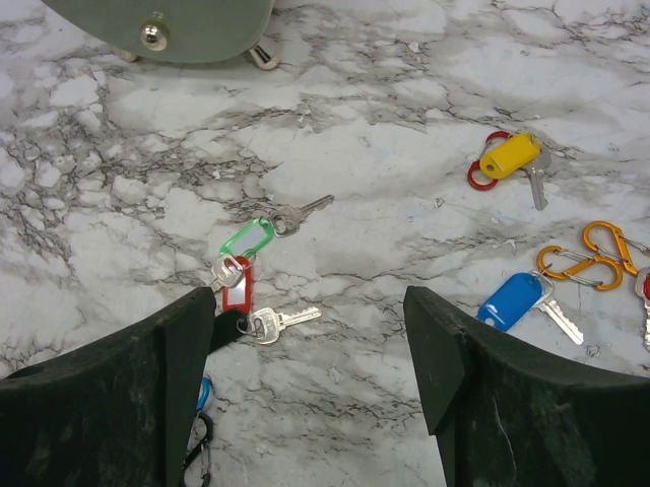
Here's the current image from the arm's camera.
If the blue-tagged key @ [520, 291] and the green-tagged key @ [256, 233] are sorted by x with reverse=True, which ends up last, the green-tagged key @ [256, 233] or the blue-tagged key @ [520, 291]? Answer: the green-tagged key
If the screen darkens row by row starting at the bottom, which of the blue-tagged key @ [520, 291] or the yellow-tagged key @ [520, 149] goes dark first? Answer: the blue-tagged key
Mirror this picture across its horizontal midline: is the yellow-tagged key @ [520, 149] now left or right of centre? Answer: right
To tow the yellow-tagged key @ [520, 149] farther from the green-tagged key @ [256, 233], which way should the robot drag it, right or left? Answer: right
